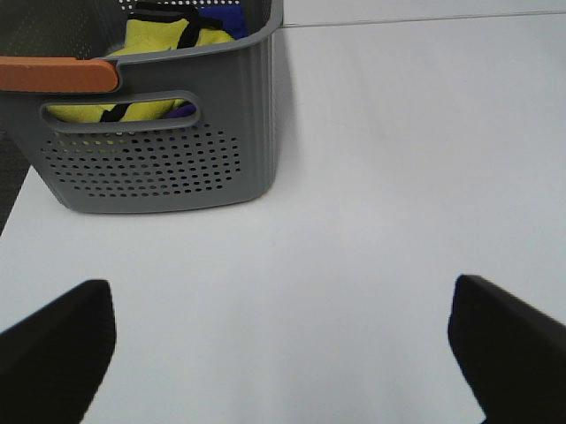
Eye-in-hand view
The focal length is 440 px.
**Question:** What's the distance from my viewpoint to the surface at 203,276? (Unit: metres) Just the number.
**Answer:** 0.392

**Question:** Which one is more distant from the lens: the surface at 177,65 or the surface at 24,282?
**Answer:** surface at 24,282

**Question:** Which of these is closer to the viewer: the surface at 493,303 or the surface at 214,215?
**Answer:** surface at 493,303

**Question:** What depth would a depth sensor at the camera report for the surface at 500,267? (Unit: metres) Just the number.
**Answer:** 0.387

